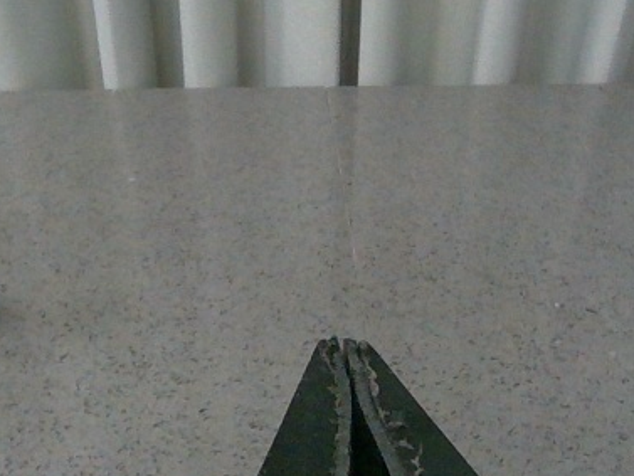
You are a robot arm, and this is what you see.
[INFO] less depth (the spot at 229,374 vs the spot at 148,116): the spot at 229,374
[INFO] farther target (the spot at 288,217, the spot at 500,406): the spot at 288,217
[INFO] closest between the spot at 286,446 and the spot at 207,63: the spot at 286,446
[INFO] the spot at 286,446 ↔ the spot at 288,217 distance: 38 cm
[INFO] the spot at 157,377 distance to camera: 32 cm
